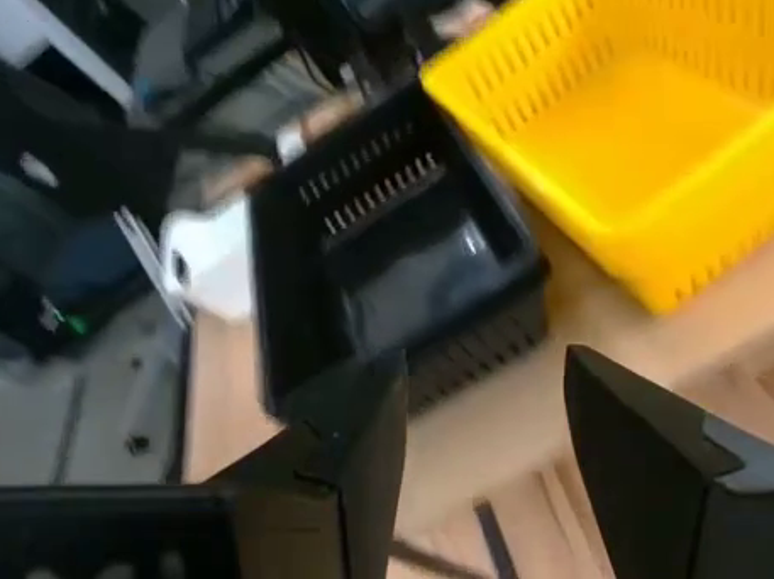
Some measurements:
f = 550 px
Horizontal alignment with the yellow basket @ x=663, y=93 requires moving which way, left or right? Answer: right
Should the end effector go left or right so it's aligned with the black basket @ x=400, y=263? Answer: left
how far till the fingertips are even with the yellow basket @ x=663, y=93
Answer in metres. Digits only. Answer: 0.177
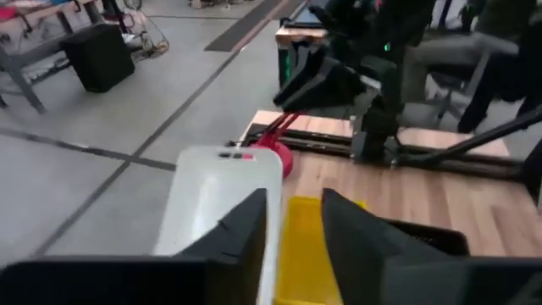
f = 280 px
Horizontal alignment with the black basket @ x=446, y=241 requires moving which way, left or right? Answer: right
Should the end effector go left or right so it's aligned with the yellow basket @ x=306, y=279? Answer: right
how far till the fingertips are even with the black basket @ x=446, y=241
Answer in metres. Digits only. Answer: 0.208
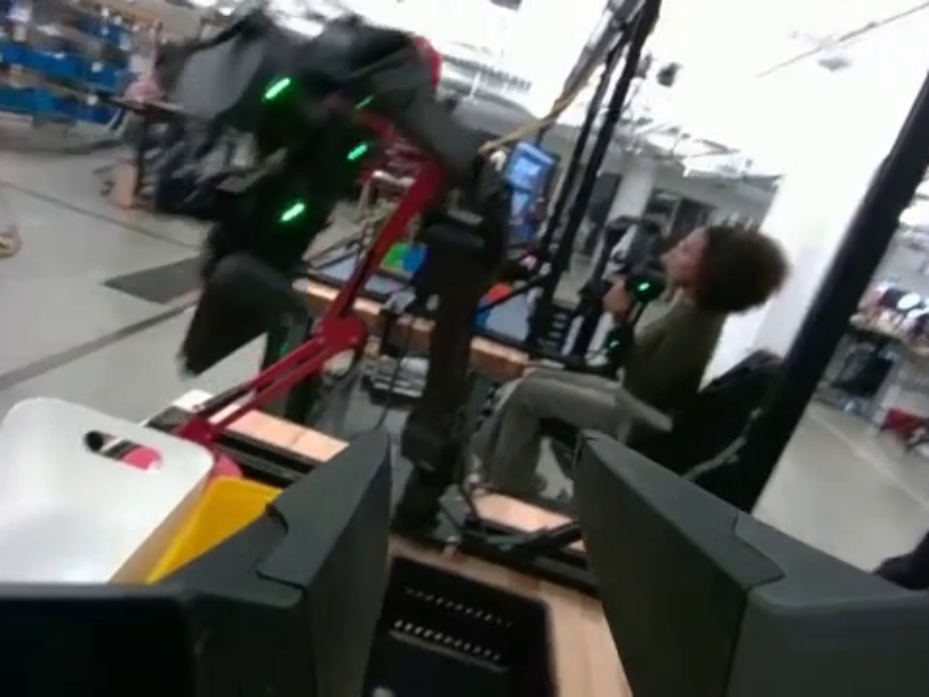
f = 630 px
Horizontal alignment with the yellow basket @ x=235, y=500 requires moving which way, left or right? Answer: left
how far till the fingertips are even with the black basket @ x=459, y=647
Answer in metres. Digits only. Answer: 0.239
